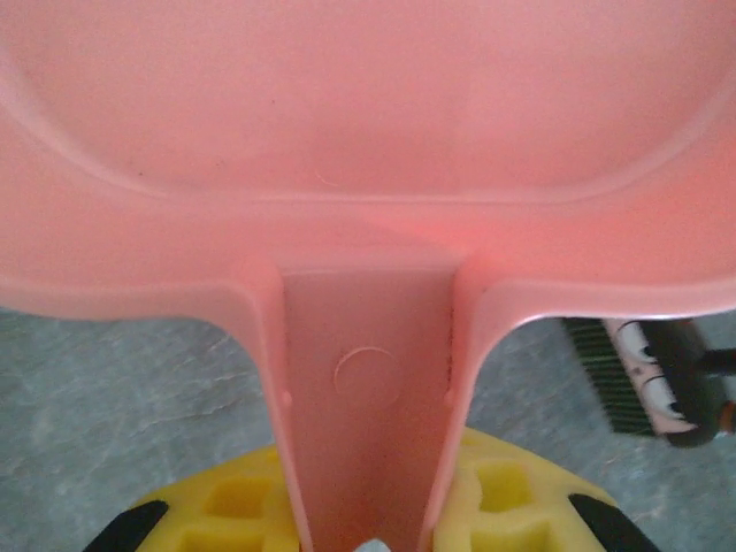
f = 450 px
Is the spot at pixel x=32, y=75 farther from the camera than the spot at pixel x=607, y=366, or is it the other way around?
The spot at pixel x=607, y=366
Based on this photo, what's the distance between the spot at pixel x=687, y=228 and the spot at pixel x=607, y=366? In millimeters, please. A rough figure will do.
409 mm
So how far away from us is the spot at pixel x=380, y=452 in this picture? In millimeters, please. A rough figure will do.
65 mm
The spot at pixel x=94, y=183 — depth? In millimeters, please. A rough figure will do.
75 mm
